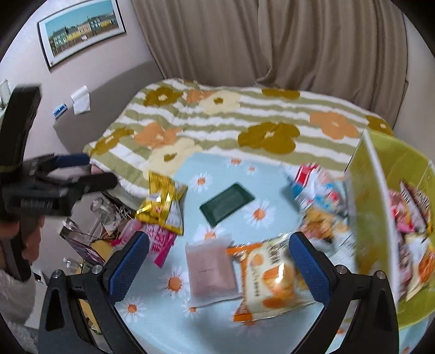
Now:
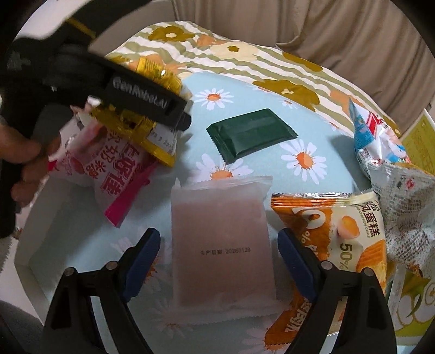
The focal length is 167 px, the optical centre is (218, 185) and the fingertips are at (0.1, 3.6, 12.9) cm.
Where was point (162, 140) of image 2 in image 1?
[174, 222]
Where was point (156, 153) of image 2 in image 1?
[173, 229]
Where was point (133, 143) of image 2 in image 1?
[161, 226]
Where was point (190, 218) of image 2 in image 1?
[194, 259]
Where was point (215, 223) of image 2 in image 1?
[204, 260]
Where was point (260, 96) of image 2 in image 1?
[231, 172]
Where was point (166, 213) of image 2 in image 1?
[184, 258]
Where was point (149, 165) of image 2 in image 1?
[172, 235]
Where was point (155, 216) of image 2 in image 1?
[179, 260]
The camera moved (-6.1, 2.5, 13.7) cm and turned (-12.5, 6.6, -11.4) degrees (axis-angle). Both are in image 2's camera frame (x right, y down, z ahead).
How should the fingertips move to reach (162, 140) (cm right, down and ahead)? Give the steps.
In image 1: (174, 222)
Lens distortion: too large to triangulate
Depth ≈ 13.8 cm
Right of the camera ≈ -4.9 cm
Down from the camera ≈ -4.0 cm
From the fingertips = (right, down, depth) - fingertips = (-4.9, -4.0, 13.8) - (0.1, 3.6, 12.9) = (-5.0, -7.6, 0.9) cm
Between the fingers? no
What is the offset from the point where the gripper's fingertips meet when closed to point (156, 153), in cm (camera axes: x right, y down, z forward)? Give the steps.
In image 1: (173, 229)
Lens distortion: too large to triangulate
Depth ≈ 13.6 cm
Right of the camera ≈ -5.3 cm
Down from the camera ≈ -2.8 cm
From the fingertips = (right, down, depth) - fingertips = (-5.3, -2.8, 13.6) - (0.1, 3.6, 12.9) = (-5.4, -6.4, 0.7) cm
Between the fingers? no
